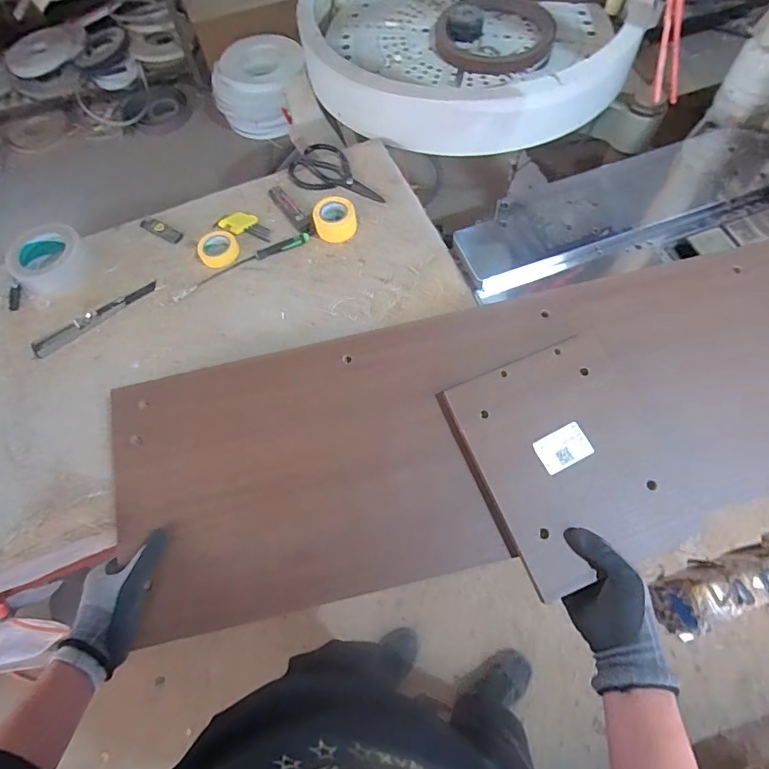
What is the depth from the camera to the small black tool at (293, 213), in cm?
78.8
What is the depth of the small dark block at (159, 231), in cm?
78.9
